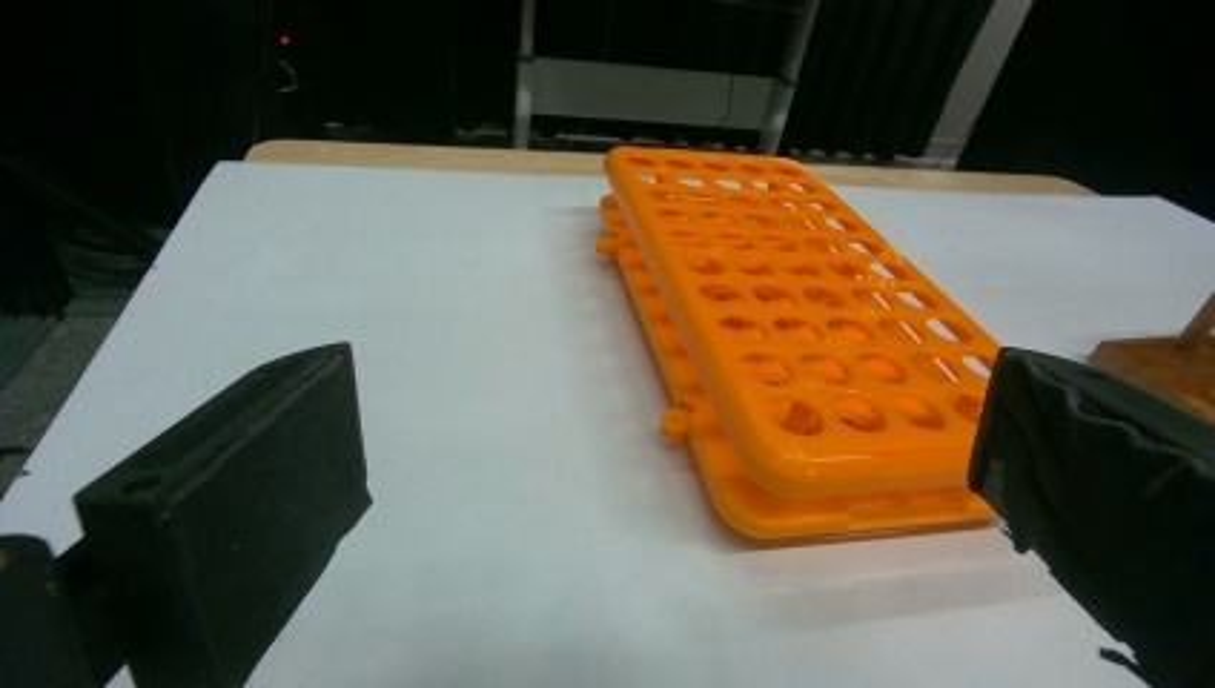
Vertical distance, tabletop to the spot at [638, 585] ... 0 cm
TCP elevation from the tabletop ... 10 cm
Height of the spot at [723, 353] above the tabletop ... 5 cm
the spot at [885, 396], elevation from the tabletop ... 5 cm
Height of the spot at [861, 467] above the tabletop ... 5 cm
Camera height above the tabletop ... 17 cm
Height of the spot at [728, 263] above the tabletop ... 5 cm
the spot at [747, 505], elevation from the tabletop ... 2 cm
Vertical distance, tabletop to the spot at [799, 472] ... 5 cm
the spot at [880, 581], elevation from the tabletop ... 0 cm
